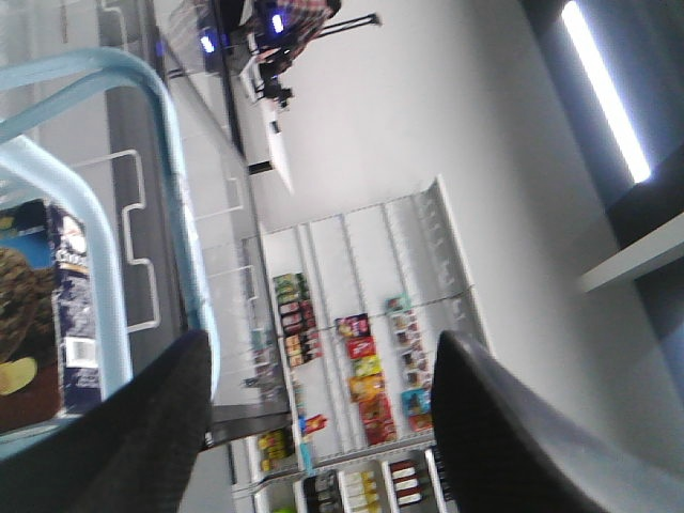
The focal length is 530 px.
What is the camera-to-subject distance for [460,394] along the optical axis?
104 millimetres

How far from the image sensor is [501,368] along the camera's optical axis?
10.2 cm

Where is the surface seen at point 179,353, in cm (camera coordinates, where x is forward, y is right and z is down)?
(10.1, -2.9, 2.3)

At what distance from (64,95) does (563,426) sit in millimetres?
254

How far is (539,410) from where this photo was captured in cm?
8.7

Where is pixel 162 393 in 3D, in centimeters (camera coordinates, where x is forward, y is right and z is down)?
(8.7, -2.7, 2.6)

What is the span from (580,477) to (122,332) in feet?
1.053

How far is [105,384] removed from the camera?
0.304 meters

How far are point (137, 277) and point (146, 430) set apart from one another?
879 mm

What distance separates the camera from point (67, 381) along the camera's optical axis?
0.259m

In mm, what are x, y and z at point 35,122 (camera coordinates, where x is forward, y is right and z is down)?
(261, -144, -55)

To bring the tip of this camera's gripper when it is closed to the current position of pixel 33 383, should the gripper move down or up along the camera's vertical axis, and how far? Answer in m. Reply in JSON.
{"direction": "down", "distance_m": 0.041}

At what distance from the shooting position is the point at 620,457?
0.075 m

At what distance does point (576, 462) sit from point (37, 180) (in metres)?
0.322

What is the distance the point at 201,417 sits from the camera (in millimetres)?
106

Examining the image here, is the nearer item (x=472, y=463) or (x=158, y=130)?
(x=472, y=463)

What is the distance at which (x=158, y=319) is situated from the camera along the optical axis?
894 mm

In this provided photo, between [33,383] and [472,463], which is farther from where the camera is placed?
[33,383]

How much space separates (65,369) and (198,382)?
0.193 metres

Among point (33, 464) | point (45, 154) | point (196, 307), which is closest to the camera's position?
point (33, 464)

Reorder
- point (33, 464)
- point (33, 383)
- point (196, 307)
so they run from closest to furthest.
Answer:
point (33, 464) < point (196, 307) < point (33, 383)

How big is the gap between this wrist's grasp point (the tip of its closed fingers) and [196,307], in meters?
0.094

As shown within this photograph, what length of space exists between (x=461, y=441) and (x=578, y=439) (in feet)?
0.093

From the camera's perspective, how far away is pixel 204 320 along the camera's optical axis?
199mm

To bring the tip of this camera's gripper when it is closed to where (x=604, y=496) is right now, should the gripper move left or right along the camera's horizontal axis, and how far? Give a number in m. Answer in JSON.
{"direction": "right", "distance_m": 0.033}

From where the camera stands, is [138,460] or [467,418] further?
[467,418]

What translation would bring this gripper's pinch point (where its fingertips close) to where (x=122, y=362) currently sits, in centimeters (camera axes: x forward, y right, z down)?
(20.9, -12.9, 5.0)
